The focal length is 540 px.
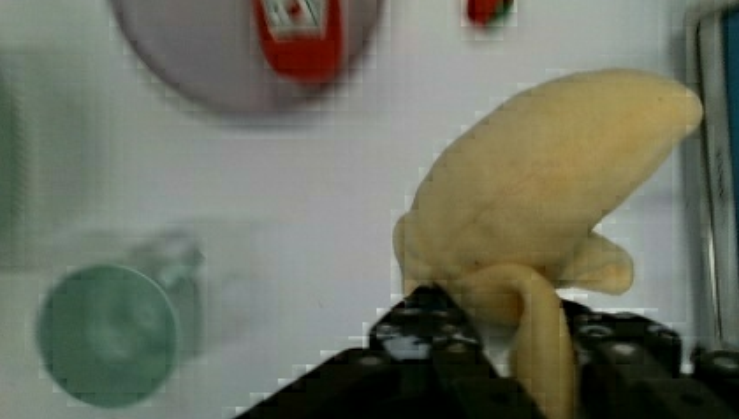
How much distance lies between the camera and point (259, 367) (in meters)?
0.513

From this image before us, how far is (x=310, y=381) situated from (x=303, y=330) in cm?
42.4

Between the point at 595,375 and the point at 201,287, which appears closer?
the point at 595,375

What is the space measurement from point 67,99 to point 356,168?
0.918 feet

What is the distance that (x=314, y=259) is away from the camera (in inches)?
20.34

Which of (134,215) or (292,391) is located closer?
(292,391)

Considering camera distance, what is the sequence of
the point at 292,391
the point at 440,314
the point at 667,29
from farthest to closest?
the point at 667,29, the point at 440,314, the point at 292,391

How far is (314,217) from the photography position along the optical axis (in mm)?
519

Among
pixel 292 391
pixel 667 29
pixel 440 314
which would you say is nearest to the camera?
pixel 292 391

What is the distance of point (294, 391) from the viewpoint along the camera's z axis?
0.097 m

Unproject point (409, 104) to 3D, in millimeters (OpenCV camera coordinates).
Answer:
(37, -99, 510)

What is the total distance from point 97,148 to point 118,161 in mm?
23

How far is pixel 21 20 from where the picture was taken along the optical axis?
52.2 centimetres

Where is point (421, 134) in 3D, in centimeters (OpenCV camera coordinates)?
(4.9, -7.1, 51.1)

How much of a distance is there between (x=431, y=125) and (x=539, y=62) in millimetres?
113

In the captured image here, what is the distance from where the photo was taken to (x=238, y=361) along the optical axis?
51.3 centimetres

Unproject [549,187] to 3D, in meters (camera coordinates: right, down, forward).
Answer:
(0.053, -0.007, 0.160)

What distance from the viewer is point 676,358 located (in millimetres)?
112

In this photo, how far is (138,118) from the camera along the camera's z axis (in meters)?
0.515

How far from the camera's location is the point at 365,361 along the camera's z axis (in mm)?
107

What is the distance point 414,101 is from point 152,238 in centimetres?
27.8

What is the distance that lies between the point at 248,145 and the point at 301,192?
6.7cm

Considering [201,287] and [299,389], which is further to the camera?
[201,287]
